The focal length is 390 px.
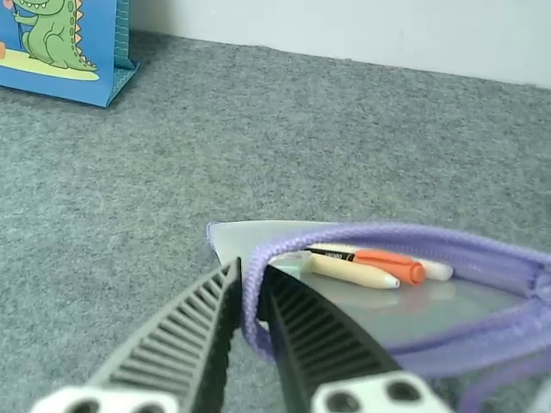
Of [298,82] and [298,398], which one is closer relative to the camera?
[298,398]

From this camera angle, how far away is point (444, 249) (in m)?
0.123

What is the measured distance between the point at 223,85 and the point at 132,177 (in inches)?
6.09

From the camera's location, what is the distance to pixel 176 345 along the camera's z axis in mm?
89

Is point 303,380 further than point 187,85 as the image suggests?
No

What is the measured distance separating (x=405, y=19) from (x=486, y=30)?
0.088 metres

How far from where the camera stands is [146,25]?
48.5 cm

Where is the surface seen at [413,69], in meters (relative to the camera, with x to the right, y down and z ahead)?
(0.169, -0.166, 0.470)

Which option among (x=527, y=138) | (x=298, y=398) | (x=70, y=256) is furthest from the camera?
(x=527, y=138)

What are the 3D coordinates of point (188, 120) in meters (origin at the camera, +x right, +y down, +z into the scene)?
(-0.087, -0.090, 0.401)

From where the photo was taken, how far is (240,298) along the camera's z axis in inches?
4.71

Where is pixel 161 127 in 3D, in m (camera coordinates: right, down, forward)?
(-0.113, -0.080, 0.392)

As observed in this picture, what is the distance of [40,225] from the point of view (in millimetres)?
319

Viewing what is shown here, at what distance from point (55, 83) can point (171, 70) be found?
0.395ft

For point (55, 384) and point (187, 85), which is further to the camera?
point (187, 85)

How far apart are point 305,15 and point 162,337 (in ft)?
1.435

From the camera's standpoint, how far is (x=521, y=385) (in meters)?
0.259

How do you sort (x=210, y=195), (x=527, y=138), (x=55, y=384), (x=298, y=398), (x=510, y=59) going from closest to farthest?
(x=298, y=398) → (x=55, y=384) → (x=210, y=195) → (x=527, y=138) → (x=510, y=59)

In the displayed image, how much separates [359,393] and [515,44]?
0.488 meters

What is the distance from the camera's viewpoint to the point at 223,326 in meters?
0.099

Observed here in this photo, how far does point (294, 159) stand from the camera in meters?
0.375

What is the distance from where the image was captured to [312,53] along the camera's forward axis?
18.82 inches

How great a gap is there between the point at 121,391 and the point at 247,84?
0.402 meters
